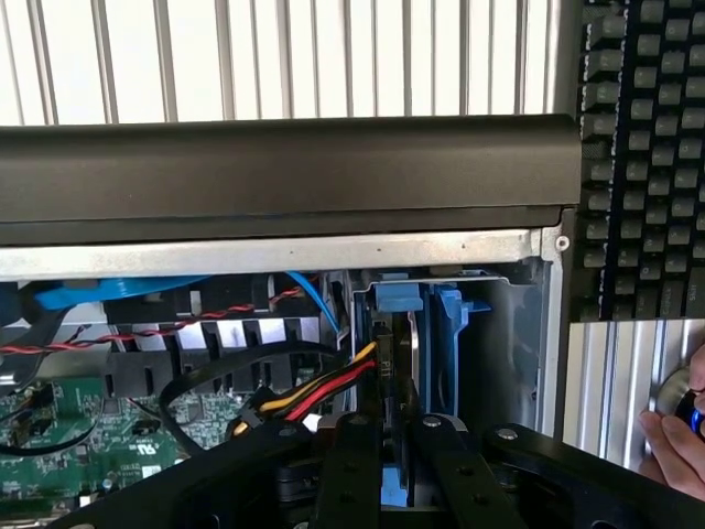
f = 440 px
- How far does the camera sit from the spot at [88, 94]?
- About 292 mm from the camera.
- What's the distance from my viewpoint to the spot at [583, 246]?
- Somewhere near 294 mm.
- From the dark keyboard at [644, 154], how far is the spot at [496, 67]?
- Looks like 115 mm.
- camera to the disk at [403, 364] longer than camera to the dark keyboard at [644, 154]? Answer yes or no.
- no
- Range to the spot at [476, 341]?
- The camera is 227 mm from the spot at [476, 341].
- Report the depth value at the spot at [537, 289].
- 162 mm.
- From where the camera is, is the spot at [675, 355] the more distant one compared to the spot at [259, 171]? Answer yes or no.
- yes
